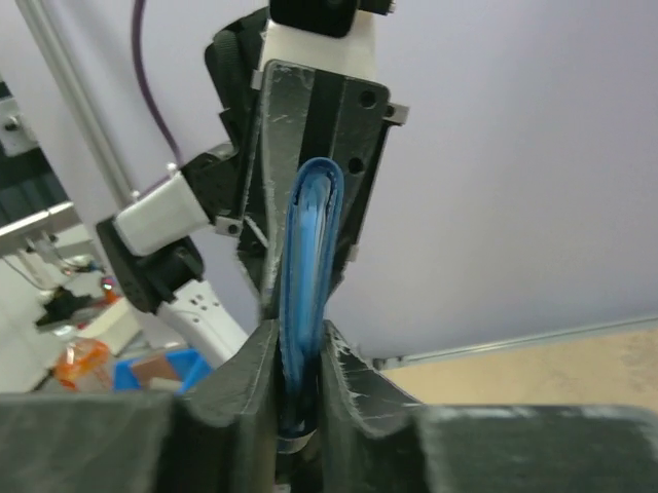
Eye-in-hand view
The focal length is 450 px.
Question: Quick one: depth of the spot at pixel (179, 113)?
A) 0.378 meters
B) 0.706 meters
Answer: B) 0.706 meters

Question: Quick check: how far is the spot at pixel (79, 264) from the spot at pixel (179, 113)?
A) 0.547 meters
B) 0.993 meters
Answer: B) 0.993 meters

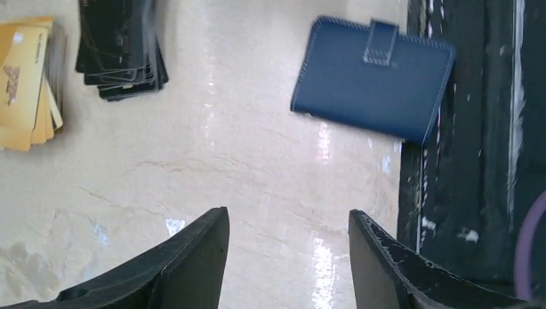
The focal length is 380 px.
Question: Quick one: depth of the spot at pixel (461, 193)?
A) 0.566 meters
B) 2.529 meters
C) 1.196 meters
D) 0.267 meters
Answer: D) 0.267 meters

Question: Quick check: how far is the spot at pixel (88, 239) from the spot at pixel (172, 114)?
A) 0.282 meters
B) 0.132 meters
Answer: B) 0.132 meters

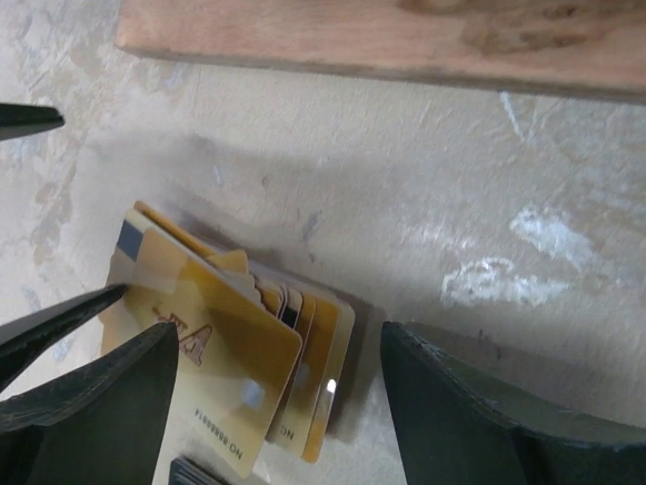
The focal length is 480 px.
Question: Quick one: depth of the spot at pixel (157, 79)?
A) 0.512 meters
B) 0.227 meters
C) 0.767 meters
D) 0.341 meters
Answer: B) 0.227 meters

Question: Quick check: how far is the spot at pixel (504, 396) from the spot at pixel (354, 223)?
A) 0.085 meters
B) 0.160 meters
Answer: A) 0.085 meters

